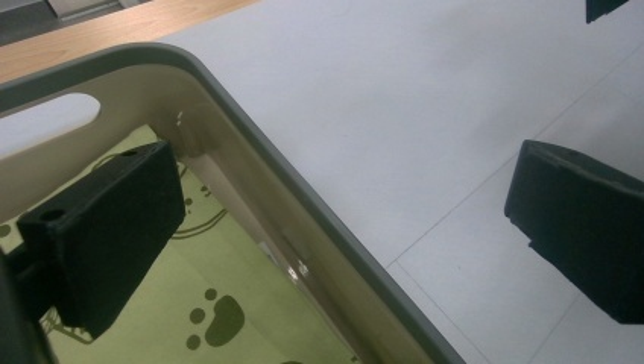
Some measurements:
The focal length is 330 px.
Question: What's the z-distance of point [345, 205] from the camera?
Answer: 0.235m

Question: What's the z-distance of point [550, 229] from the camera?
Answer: 0.075m

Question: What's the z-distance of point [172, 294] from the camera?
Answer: 0.167m

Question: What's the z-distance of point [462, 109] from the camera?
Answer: 0.296m

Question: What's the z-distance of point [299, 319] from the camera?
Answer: 0.163m

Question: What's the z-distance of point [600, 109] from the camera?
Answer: 0.310m

